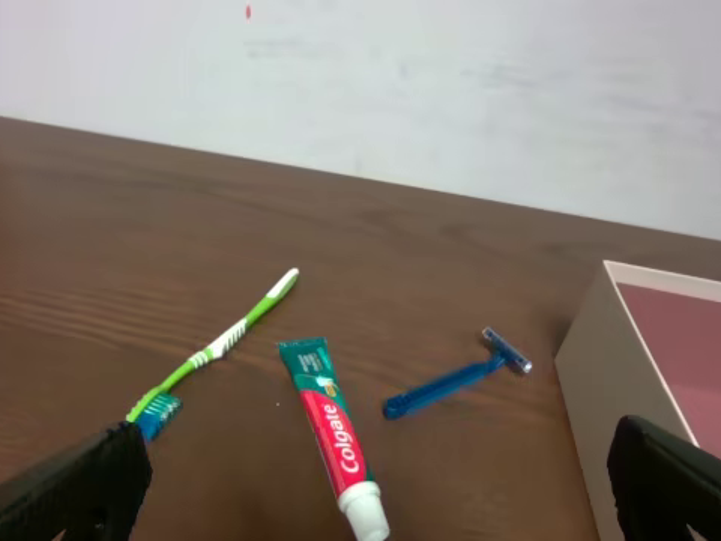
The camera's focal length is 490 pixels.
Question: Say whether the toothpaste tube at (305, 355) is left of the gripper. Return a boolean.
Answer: true

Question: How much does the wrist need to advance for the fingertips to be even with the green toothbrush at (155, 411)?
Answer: About 14.1 cm.

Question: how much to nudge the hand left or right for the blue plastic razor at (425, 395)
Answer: Close to 3.8 cm to the right.

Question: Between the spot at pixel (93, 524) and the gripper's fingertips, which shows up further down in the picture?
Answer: The spot at pixel (93, 524) is further down in the picture.

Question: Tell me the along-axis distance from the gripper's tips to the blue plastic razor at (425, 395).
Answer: The blue plastic razor at (425, 395): 17.8 cm.

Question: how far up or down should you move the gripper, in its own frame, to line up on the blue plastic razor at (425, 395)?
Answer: It's 13.9 cm down.

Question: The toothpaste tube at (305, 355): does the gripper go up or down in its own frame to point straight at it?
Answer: To aim directly at the toothpaste tube at (305, 355), the end effector must shift, in its own frame, down.

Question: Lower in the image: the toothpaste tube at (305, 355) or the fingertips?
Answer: The fingertips are lower in the image.

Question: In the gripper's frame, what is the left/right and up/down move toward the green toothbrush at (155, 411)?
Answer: Go 12.0 cm to the left and 11.9 cm down.

